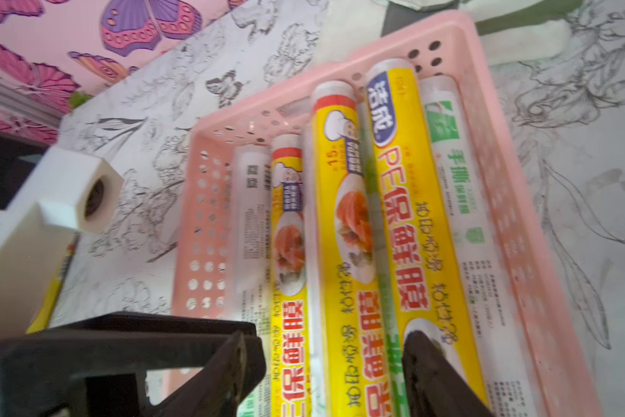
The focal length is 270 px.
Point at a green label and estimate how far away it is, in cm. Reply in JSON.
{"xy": [439, 111], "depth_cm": 19.8}
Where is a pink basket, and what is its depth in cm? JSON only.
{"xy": [276, 111], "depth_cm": 24.8}
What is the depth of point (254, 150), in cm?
27.9
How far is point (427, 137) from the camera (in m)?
0.170
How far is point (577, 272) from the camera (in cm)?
17.9
